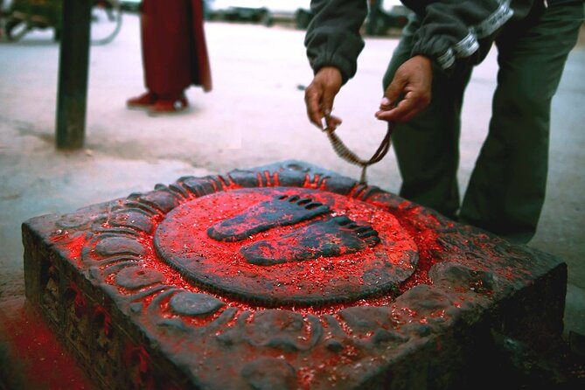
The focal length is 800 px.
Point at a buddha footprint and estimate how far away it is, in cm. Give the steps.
Position in the image: (267, 217)
Edge pixels: (207, 234), (327, 205)
Apparent size = sqrt((327 - 207)^2 + (234 - 205)^2) = 123 px
Physical size ≈ 24.0 cm
Distance from the camera = focal length * physical size / apparent size = 800 * 24.0 / 123 = 156.1 cm
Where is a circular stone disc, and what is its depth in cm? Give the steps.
Position in the image: (285, 245)
Edge pixels: (154, 237), (416, 255)
Apparent size = sqrt((416 - 154)^2 + (255 - 237)^2) = 263 px
Physical size ≈ 48.1 cm
Distance from the camera = focal length * physical size / apparent size = 800 * 48.1 / 263 = 146.3 cm
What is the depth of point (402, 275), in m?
1.40
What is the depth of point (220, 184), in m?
1.77
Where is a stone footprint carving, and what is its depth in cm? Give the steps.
Position in the image: (313, 241)
Edge pixels: (243, 254), (374, 231)
Apparent size = sqrt((374 - 243)^2 + (254 - 231)^2) = 133 px
Physical size ≈ 24.5 cm
Distance from the camera = focal length * physical size / apparent size = 800 * 24.5 / 133 = 147.4 cm
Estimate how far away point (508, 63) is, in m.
1.83
